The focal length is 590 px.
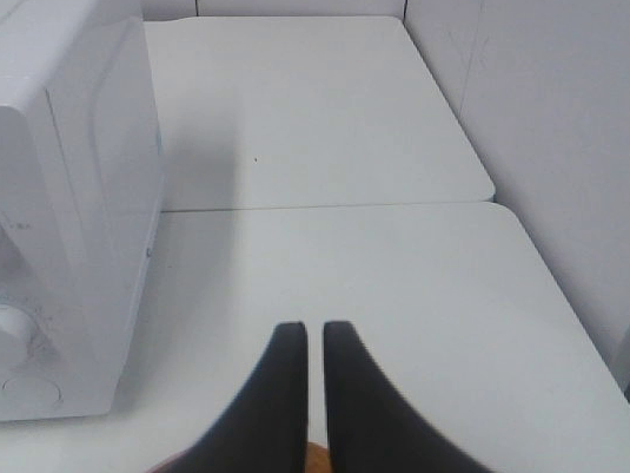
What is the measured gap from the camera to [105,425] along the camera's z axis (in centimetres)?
42.5

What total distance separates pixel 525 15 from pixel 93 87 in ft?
1.437

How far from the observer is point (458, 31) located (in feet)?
2.559

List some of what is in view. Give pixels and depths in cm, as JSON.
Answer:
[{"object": "tiled wall", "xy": [568, 112], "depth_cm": 53.0}]

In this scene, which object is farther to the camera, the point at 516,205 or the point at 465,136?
the point at 465,136

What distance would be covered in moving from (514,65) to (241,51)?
46.5cm

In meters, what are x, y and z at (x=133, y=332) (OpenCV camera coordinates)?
(-0.149, 0.078, 0.490)

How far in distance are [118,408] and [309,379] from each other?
38.4 centimetres

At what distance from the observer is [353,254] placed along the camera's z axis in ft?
1.871

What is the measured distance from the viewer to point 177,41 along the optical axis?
95.6 centimetres

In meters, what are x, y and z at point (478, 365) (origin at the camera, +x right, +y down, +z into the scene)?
(0.129, 0.101, 0.473)

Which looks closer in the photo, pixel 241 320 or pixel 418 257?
pixel 241 320

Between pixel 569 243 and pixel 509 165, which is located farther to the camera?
pixel 509 165

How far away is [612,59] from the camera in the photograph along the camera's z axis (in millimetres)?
463

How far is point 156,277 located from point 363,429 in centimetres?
48.3

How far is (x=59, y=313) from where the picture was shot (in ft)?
1.139

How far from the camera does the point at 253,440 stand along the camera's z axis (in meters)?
0.077

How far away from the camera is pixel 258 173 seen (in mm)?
671
